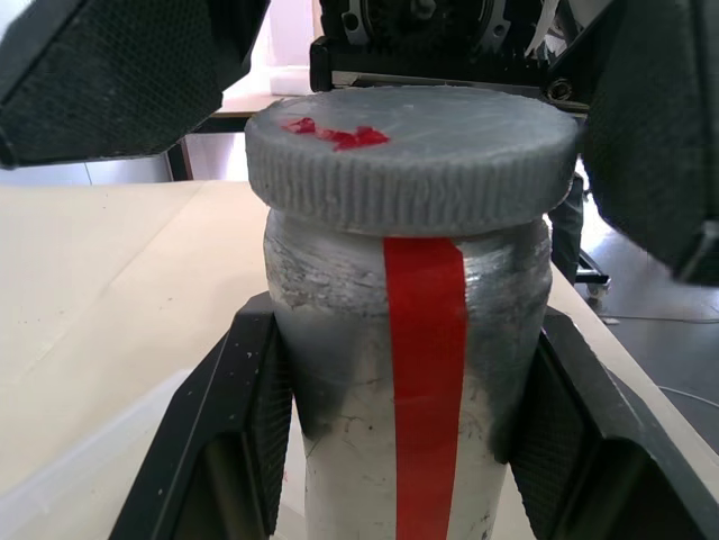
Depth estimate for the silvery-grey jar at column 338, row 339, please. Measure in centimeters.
6.2

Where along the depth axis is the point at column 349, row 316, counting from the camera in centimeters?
6.0

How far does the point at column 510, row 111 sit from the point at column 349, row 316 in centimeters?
4.0

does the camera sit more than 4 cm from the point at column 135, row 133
yes

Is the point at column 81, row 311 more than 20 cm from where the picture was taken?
yes

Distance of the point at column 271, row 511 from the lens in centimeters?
6.9

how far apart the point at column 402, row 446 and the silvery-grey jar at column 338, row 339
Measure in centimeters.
2.1

